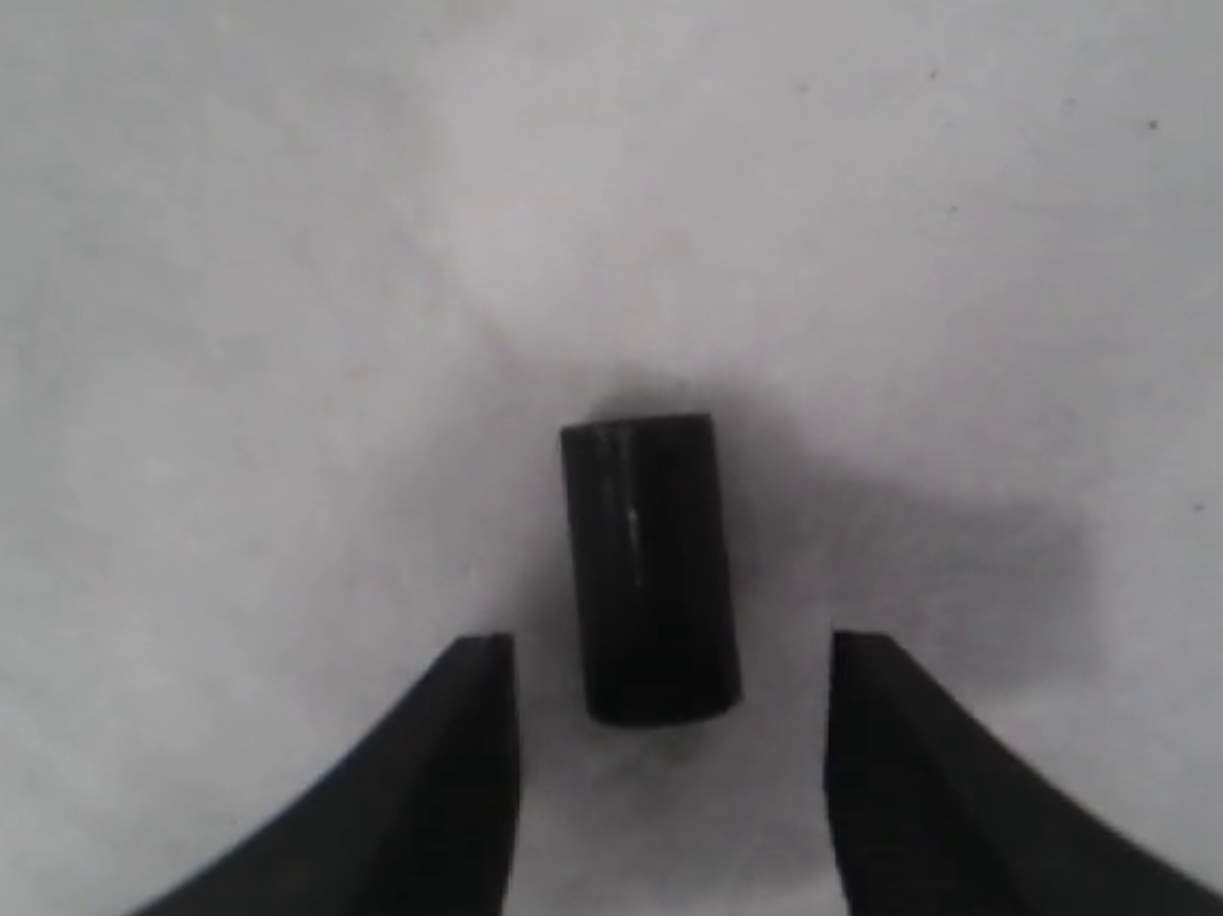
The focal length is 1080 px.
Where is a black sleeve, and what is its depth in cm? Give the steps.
Position in the image: (649, 568)
Edge pixels: (636, 417), (666, 724)
Size in the image = √((666 - 636)² + (724 - 417)²) = 308 px
Real size ≈ 3.2 cm
Distance = focal length · real size / size in the image = 1080 · 3.2 / 308 = 11.2 cm
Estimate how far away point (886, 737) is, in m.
0.094
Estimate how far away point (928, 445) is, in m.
0.131
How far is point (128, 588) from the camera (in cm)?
12.1
